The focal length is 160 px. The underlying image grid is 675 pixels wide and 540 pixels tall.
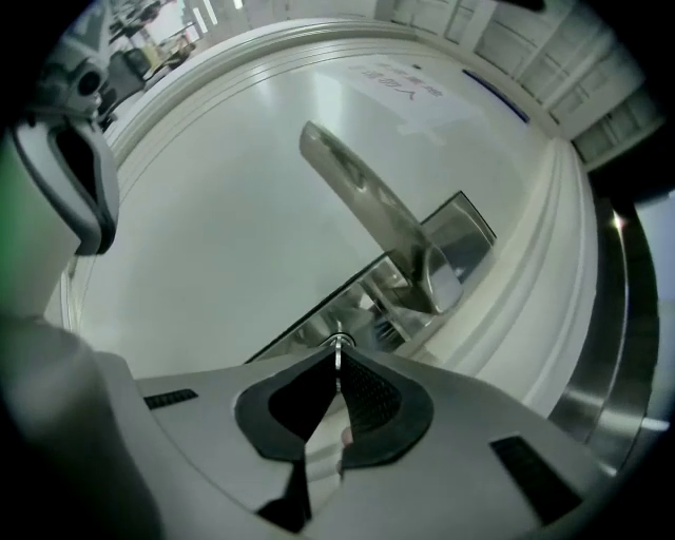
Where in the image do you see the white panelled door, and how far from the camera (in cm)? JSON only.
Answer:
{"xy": [212, 212], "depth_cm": 14.5}

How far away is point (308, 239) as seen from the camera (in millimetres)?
139

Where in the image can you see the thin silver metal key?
(338, 349)

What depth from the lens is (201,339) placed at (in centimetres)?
12.5

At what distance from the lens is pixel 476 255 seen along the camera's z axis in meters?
0.129

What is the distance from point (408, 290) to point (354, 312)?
0.047 meters

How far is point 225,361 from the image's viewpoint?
0.400 feet

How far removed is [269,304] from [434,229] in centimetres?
16.3

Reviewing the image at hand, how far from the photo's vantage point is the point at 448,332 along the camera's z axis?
112 millimetres

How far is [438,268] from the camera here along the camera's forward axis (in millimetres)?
68

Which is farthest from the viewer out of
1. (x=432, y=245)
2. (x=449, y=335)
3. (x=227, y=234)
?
(x=227, y=234)

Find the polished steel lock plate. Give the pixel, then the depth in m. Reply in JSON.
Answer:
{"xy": [307, 322], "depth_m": 0.121}

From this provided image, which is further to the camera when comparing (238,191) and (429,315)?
(238,191)

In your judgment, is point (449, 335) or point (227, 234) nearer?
point (449, 335)

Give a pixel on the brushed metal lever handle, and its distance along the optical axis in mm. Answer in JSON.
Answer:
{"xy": [369, 201], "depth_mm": 74}

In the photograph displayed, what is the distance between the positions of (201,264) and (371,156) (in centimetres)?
21.5

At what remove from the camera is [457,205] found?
0.139 m

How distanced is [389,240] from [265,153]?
7.27 inches

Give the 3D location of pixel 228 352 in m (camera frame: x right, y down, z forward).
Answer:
(-0.105, 0.079, 0.123)

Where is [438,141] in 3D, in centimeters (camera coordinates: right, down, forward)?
(13.0, -16.8, 15.8)

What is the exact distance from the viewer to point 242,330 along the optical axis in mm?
127
